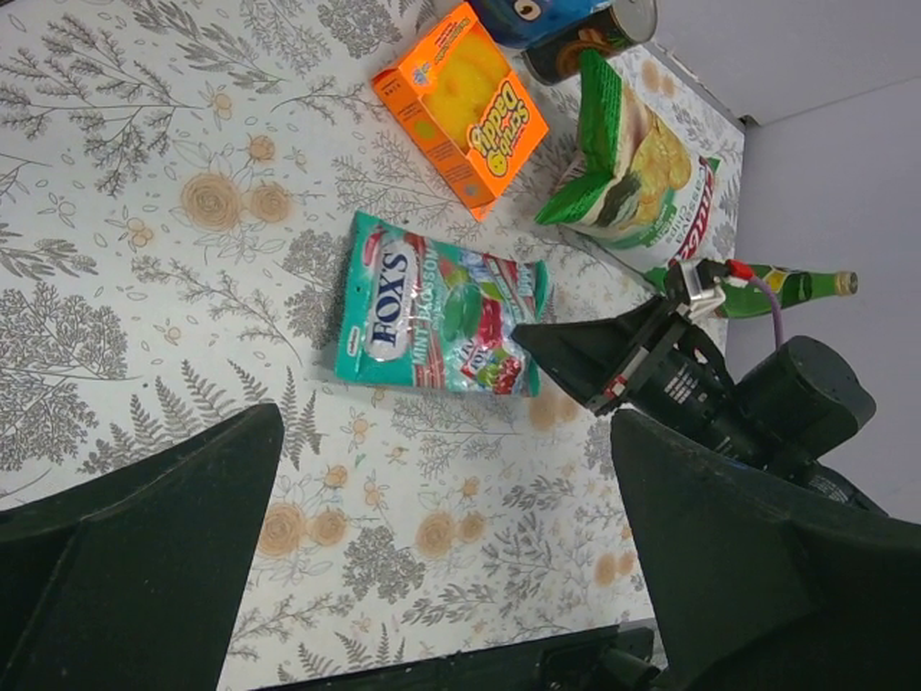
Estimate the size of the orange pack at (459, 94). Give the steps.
Physical size ≈ 13.4 cm
Edge pixels: (418, 43), (519, 170)
Size in the image = sqrt((519 - 418)^2 + (170 - 43)^2) = 162 px
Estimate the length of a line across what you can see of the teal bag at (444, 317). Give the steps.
Physical size ≈ 12.4 cm
Edge pixels: (435, 387), (454, 246)
Size in the image = sqrt((454 - 435)^2 + (387 - 246)^2) = 142 px
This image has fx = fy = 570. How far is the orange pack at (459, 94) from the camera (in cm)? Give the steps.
Depth = focal length * physical size / size in the image = 570 * 13.4 / 162 = 47.1 cm
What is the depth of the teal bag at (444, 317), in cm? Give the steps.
Depth = focal length * physical size / size in the image = 570 * 12.4 / 142 = 49.8 cm
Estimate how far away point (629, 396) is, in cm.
41.6
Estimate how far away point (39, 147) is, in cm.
32.6
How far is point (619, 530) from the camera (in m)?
0.67
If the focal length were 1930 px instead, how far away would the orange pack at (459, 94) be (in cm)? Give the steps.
Depth = focal length * physical size / size in the image = 1930 * 13.4 / 162 = 159.6 cm
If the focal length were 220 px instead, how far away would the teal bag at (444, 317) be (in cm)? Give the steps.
Depth = focal length * physical size / size in the image = 220 * 12.4 / 142 = 19.2 cm
